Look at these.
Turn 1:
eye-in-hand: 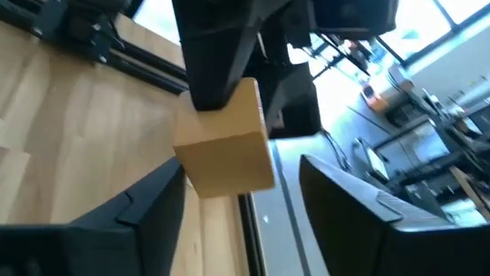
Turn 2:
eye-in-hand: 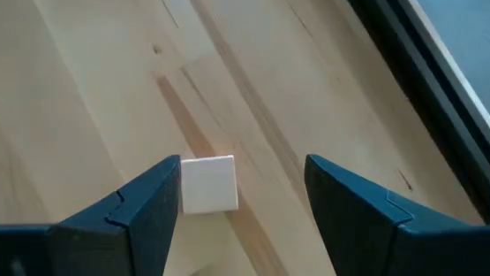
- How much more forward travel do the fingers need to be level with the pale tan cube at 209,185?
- 5.1 centimeters
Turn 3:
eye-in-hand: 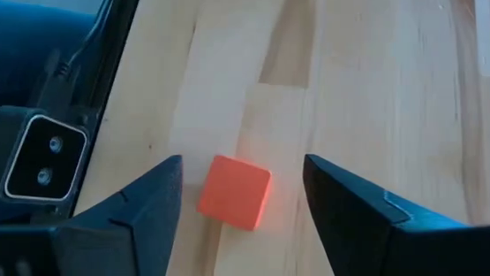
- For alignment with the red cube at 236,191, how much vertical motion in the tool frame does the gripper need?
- 2.5 centimeters down
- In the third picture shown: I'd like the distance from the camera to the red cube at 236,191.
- 13.6 centimeters
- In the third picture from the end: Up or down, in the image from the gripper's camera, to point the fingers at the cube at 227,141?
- up
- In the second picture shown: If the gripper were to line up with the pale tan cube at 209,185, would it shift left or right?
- left
